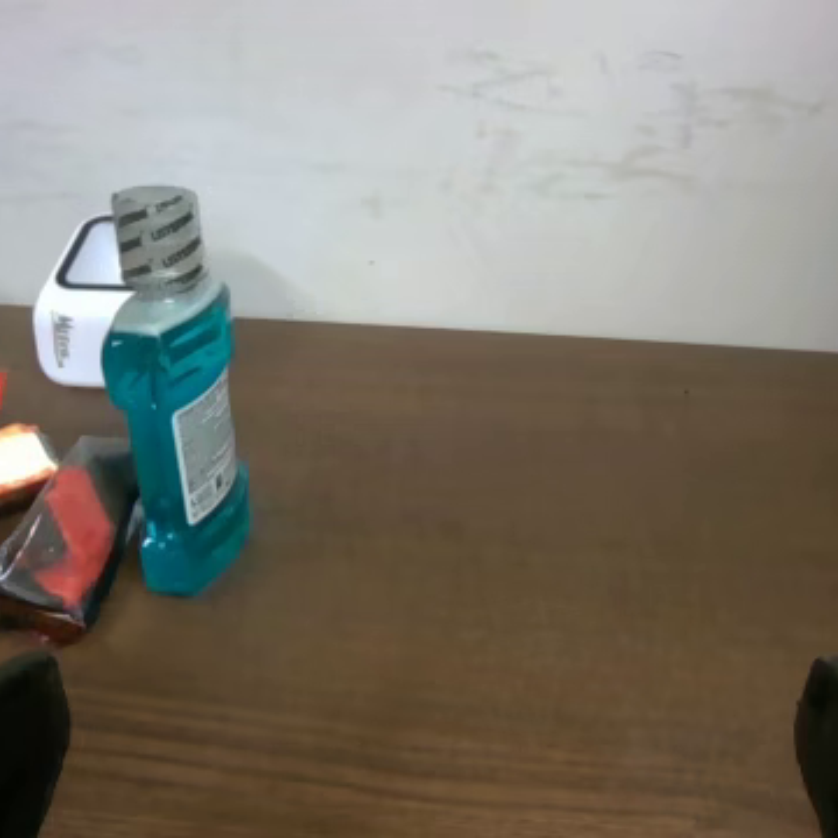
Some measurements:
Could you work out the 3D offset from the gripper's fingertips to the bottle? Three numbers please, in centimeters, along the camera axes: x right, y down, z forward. [-9.9, -6.2, 19.2]
